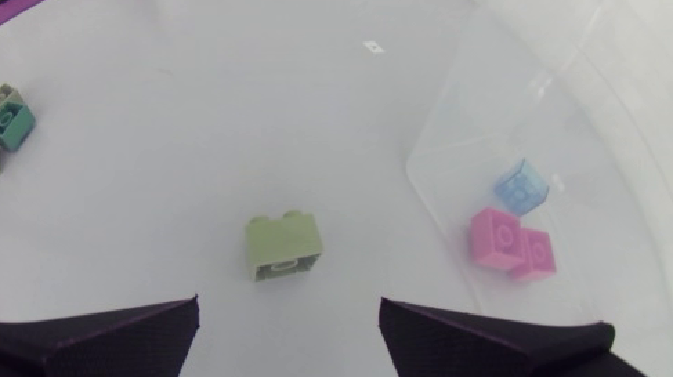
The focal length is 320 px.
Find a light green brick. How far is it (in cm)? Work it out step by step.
Position in the image: (283, 252)
Edges: (246, 251), (319, 236)
Apparent size = √((319 - 246)² + (251 - 236)²) = 75 px
Physical size ≈ 3.2 cm
Distance from the camera = focal length · physical size / apparent size = 320 · 3.2 / 75 = 13.7 cm
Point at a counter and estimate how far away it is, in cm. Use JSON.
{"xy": [209, 118], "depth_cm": 19.5}
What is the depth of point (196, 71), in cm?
21.3
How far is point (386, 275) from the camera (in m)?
0.17
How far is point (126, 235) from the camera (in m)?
0.15
